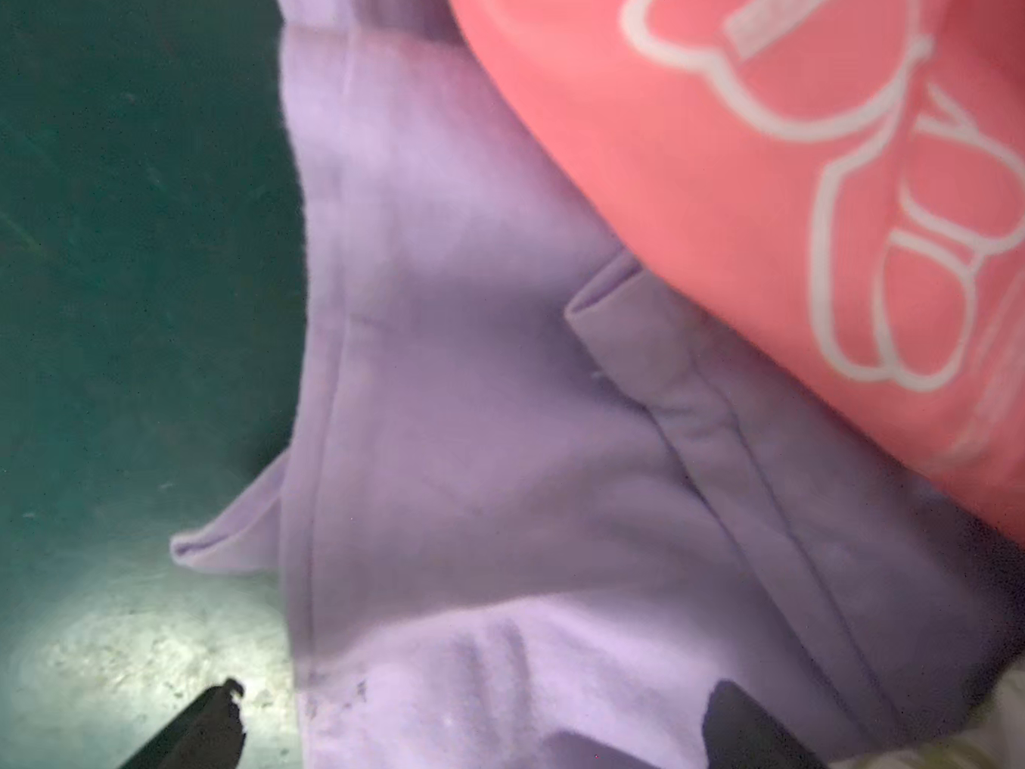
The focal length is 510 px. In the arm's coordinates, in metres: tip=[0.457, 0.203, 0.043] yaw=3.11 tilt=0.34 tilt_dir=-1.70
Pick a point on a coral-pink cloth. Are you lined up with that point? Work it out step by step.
Coral-pink cloth: at (837, 150)
Where the gripper would land: (443, 657)
Gap right in the picture ≈ 0.058 m
Gap up in the picture ≈ 0.090 m
Picture right, in the arm's axes = (cos(yaw), sin(yaw)) = (cos(3.11), sin(3.11)) = (-1.000, 0.032)
Picture up, in the arm's axes = (-sin(yaw), cos(yaw)) = (-0.032, -1.000)
Move = gap right · picture right + gap up · picture up = 0.058 · (-1.000, 0.032) + 0.090 · (-0.032, -1.000) = (-0.061, -0.088) m
Goal = tip + move = (0.457, 0.203) + (-0.061, -0.088) = (0.396, 0.115) m
Distance to move = √((-0.061)² + (-0.088)²) = 0.107 m
Lined up (within 0.02 m)? 0.107 ≥ 0.02, so no
